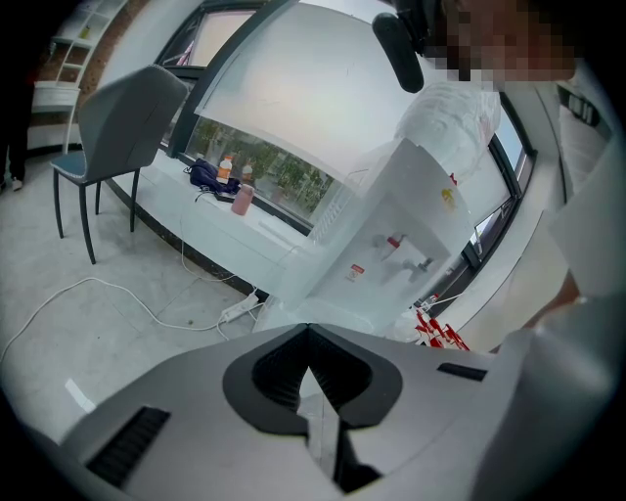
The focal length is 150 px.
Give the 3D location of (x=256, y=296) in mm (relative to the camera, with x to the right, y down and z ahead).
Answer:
(-286, 247, 744)

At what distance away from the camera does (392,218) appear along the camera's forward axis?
25.9 cm

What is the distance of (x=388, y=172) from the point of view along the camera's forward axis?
212 mm

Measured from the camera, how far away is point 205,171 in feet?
2.128

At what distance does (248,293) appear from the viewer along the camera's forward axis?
2.526ft

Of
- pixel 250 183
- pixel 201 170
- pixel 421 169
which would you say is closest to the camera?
pixel 421 169

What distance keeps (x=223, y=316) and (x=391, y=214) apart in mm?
746

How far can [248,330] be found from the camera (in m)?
0.617

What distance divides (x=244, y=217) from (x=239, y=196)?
104mm

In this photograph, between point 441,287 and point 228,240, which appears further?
point 441,287

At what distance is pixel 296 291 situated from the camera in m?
0.335

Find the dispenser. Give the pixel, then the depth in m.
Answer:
(391,244), 0.248 m

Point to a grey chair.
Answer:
(122, 122)

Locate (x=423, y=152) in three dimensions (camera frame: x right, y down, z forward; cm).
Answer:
(19.2, -16.7, 18.9)

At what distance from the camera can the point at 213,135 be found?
30.92 inches

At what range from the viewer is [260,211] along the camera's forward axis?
84.0 cm

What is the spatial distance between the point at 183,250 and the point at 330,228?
853 millimetres

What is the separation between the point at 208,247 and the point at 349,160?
3.034ft

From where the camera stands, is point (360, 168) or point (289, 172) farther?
point (289, 172)
